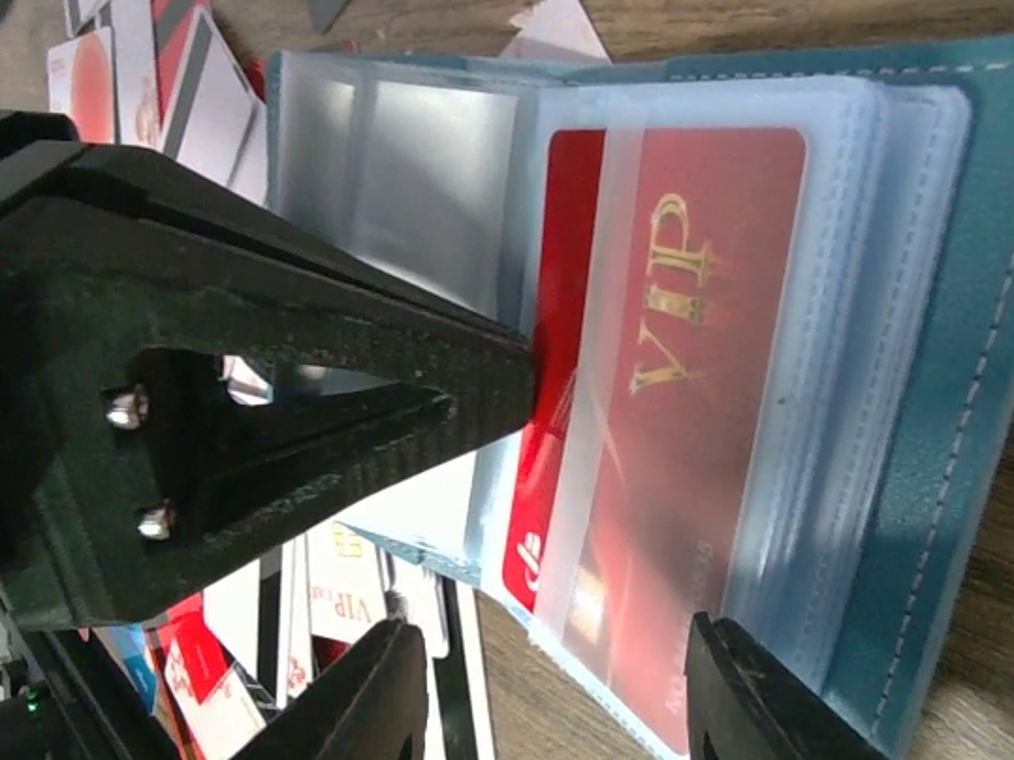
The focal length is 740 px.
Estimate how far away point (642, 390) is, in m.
0.102
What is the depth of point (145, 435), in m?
0.105
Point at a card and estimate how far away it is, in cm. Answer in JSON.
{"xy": [557, 379], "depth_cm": 12.1}
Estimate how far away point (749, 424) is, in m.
0.089
